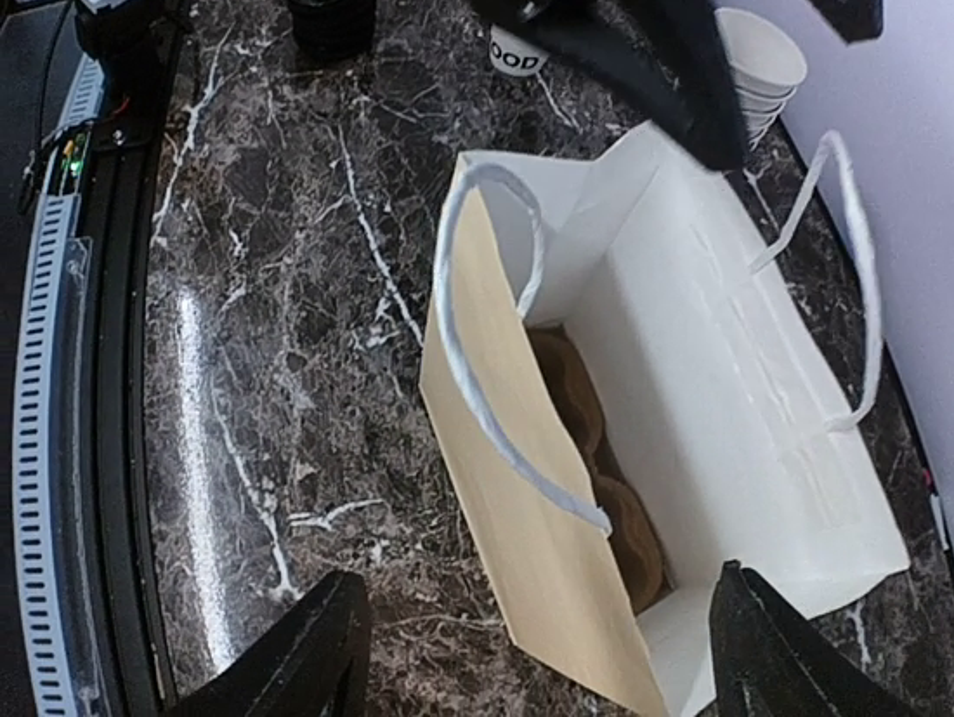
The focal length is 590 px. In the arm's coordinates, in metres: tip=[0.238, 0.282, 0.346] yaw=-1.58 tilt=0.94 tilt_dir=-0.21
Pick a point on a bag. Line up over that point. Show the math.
Bag: pixel (633, 249)
Going straight down, the gripper lands at: (421, 584)
Offset right in the picture ≈ 0.090 m
Offset up in the picture ≈ 0.173 m
Picture right, in the arm's axes = (cos(yaw), sin(yaw)) = (cos(-1.58), sin(-1.58)) = (-0.009, -1.000)
Picture up, in the arm's axes = (-sin(yaw), cos(yaw)) = (1.000, -0.009)
Move = offset right × picture right + offset up × picture up = 0.090 × (-0.009, -1.000) + 0.173 × (1.000, -0.009) = (0.172, -0.092) m
Target = tip + move = (0.238, 0.282) + (0.172, -0.092) = (0.410, 0.190) m
Length of the move = √(0.172² + (-0.092)²) = 0.195 m
Already lined up (within 0.02 m)? 0.195 ≥ 0.02, so no
